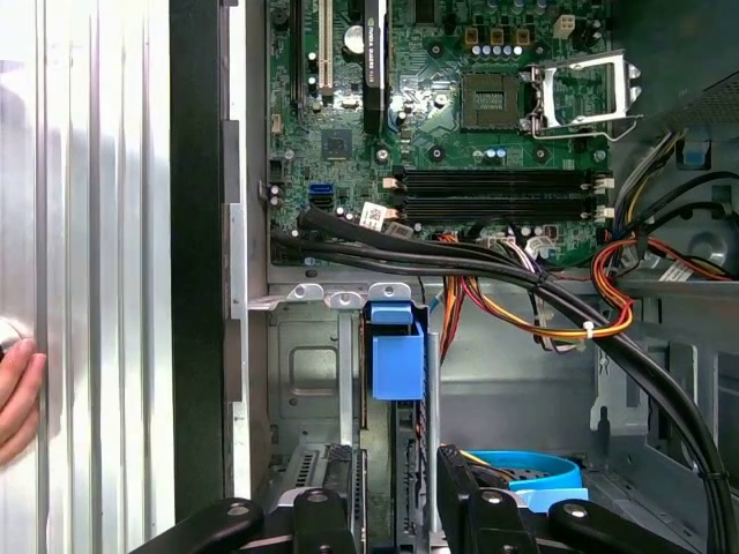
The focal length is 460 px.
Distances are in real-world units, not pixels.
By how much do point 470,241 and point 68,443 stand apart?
335 mm

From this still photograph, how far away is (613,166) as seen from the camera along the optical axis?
338 mm

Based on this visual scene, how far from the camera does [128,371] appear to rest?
1.121 ft

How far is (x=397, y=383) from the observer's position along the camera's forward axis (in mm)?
186

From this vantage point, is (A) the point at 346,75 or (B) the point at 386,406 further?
(A) the point at 346,75

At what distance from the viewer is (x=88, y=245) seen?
1.118 feet

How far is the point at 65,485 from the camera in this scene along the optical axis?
0.34m

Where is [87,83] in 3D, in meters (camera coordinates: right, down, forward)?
(-0.212, -0.149, 0.339)

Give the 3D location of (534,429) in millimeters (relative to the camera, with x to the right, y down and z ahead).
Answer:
(125, 112, 345)

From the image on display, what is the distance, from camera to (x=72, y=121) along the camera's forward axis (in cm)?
33.9

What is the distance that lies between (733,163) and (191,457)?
40.9 cm

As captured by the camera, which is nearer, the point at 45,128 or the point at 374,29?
the point at 374,29

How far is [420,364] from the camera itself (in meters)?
0.19

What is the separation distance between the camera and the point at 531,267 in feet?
0.92

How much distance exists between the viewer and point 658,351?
334mm

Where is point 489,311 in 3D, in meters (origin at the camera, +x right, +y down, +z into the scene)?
(0.068, 0.016, 0.259)

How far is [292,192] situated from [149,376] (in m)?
0.18

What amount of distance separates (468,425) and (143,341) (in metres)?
0.25

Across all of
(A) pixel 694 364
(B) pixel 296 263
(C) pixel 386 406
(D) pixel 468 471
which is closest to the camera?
(D) pixel 468 471

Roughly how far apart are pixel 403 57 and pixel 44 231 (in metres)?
0.30

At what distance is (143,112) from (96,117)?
0.118ft

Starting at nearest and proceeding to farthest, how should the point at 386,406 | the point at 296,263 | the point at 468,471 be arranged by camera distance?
the point at 468,471, the point at 386,406, the point at 296,263

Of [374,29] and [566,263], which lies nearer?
[374,29]
